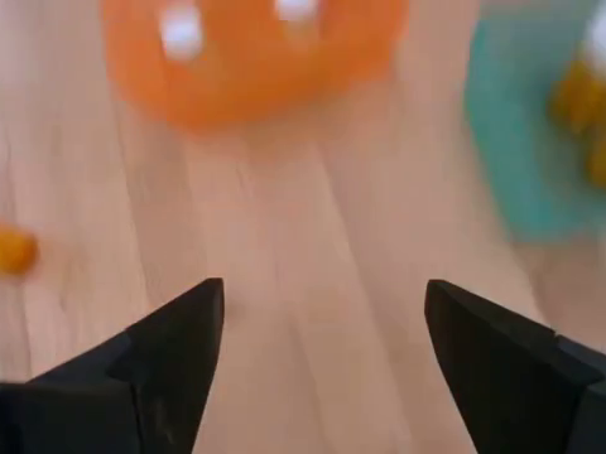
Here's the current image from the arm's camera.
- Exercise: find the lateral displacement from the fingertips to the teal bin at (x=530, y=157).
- 14.5 centimetres right, approximately.
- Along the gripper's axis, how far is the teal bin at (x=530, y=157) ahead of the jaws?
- Around 16.4 centimetres forward.
